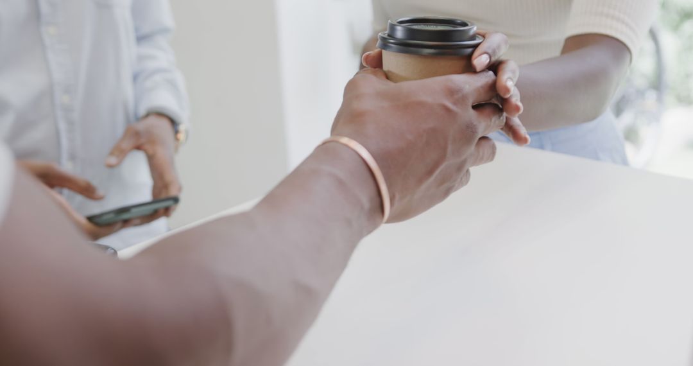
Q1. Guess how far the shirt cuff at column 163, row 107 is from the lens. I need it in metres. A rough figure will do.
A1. 1.28 metres

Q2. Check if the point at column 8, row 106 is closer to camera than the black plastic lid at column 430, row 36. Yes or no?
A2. no

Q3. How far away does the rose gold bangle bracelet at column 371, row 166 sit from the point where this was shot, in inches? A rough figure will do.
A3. 29 inches

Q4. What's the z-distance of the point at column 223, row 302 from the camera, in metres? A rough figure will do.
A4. 0.62 metres

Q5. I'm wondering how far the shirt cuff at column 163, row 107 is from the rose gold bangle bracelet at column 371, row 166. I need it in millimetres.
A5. 622 millimetres

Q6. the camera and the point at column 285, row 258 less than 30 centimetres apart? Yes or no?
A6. no

